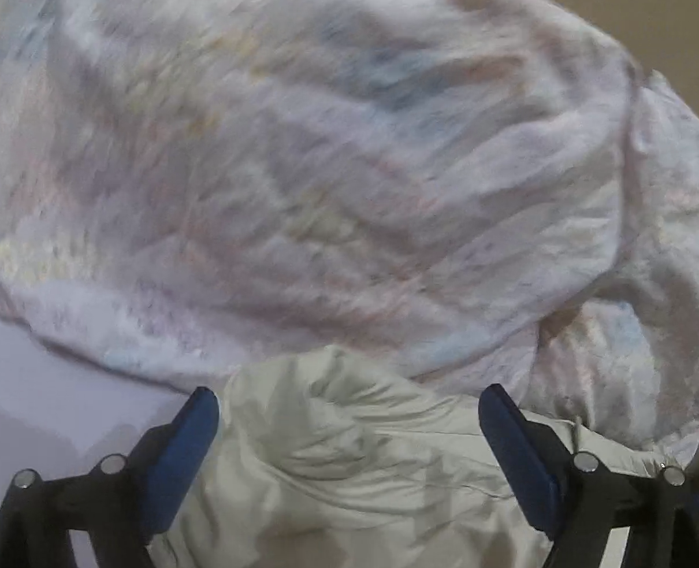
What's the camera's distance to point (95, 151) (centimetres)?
14.6 cm
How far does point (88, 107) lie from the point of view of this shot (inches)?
5.3 in
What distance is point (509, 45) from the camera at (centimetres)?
14.6 cm
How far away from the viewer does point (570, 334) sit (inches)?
10.6 in
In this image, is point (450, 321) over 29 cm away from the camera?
no
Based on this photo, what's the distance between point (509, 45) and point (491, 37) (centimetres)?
1.2 cm
